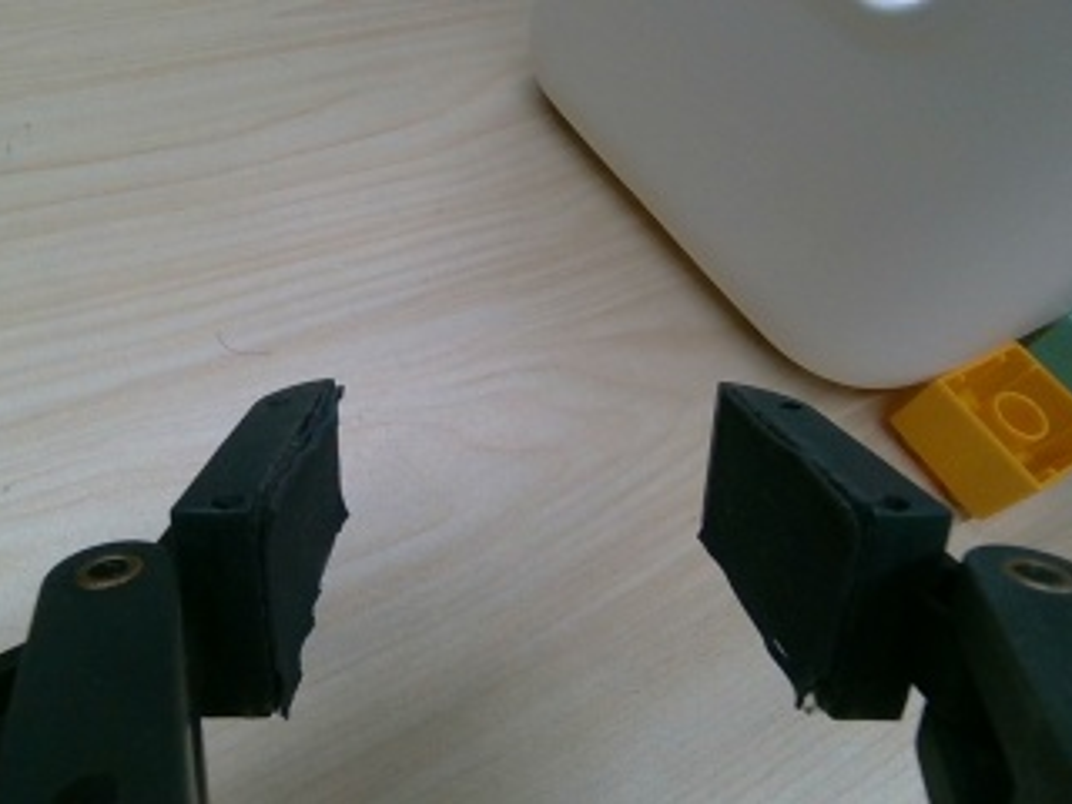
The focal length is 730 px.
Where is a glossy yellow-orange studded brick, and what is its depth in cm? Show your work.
Location: (999, 430)
Opposite edges: (939, 479), (1060, 383)
Size in the image = √((1060 - 939)² + (479 - 383)²) = 154 px
Real size ≈ 3.8 cm
Distance from the camera = focal length × real size / size in the image = 730 × 3.8 / 154 = 18.0 cm
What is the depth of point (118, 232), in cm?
19.0
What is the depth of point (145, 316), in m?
0.177
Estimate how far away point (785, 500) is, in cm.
8.5
